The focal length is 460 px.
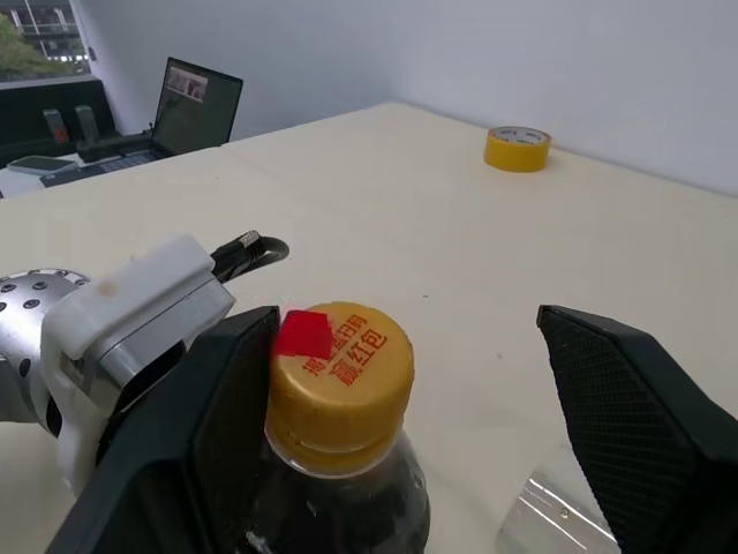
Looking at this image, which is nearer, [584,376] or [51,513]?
[584,376]

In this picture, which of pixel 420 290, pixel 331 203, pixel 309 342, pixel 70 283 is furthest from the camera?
pixel 331 203

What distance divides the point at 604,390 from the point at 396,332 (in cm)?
4.1

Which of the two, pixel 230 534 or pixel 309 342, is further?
pixel 309 342

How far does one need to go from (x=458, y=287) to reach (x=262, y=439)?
328 millimetres

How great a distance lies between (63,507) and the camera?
0.790ft

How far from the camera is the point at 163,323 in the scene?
0.406 feet

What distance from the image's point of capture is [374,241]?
0.460 m

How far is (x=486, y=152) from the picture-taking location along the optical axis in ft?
2.099

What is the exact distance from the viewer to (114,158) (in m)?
0.982

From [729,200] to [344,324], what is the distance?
2.106 ft

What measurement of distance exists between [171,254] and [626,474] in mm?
119

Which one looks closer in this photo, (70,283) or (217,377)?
(217,377)

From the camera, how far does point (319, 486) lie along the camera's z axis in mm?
97

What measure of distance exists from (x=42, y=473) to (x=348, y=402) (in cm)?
26.5

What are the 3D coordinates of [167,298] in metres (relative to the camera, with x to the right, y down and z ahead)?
(-0.055, 0.006, 0.126)

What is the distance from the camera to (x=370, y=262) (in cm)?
42.9

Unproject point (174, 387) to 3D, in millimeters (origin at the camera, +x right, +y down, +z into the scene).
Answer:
(-28, 16, 67)

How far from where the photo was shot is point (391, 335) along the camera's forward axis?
3.84 inches

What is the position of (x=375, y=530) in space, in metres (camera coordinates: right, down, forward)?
(0.003, 0.058, 0.104)

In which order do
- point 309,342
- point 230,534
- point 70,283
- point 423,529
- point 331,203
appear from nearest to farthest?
1. point 230,534
2. point 309,342
3. point 423,529
4. point 70,283
5. point 331,203

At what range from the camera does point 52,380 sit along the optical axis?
13.0cm

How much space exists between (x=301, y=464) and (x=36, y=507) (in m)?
0.235
